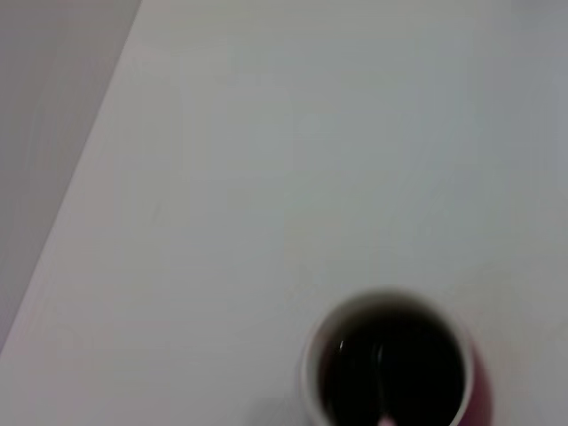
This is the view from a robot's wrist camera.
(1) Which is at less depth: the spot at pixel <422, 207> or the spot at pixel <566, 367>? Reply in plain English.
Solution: The spot at pixel <566, 367>, it seems.
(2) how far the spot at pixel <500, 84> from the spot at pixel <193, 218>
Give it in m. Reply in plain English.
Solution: My estimate is 0.257m.
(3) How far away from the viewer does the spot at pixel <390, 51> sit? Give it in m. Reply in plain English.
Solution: Its depth is about 0.452m.
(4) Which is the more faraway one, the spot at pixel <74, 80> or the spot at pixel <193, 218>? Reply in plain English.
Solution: The more distant is the spot at pixel <74, 80>.
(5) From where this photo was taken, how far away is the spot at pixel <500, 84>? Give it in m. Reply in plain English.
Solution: I'd say 0.400m.
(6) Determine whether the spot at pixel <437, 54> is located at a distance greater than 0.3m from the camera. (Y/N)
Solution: Y.
